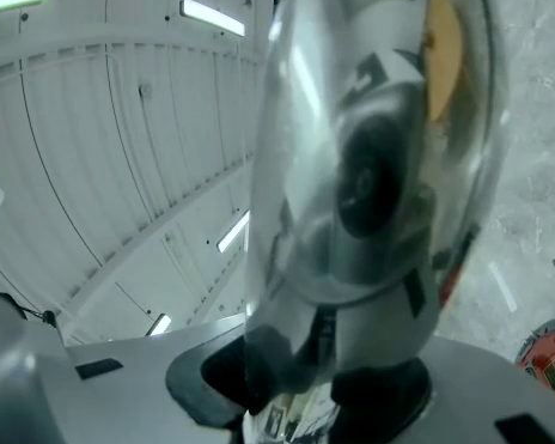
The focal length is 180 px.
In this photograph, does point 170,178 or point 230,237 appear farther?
point 230,237

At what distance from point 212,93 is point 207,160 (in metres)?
0.962

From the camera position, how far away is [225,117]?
2.622m

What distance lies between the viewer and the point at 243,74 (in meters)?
2.602

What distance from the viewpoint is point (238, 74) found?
8.246 ft

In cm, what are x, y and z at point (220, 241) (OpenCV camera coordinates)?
(-90.1, 30.0, 282.8)

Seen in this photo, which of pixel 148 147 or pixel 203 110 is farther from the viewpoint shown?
pixel 203 110

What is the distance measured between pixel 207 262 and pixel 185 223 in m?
0.949

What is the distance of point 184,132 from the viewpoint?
203.0 centimetres

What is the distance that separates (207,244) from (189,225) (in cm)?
59.6

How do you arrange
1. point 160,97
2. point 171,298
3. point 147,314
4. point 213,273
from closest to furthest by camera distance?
point 160,97 → point 147,314 → point 171,298 → point 213,273

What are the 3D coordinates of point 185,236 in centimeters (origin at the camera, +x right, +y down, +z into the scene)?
(-131.4, 20.1, 249.0)

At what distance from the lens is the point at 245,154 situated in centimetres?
336.2

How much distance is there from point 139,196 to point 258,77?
9.948 ft

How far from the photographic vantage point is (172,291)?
93.13 inches

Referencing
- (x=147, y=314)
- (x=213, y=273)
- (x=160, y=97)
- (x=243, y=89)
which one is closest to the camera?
(x=160, y=97)

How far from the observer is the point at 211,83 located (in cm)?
211.2

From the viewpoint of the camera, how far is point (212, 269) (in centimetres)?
324.2

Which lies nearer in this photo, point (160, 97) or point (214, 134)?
point (160, 97)

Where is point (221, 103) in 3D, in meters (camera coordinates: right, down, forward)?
(-0.872, -1.784, 2.446)

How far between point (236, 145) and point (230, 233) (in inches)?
61.19

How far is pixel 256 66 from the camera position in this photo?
2.811 m

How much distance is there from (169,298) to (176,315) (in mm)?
393
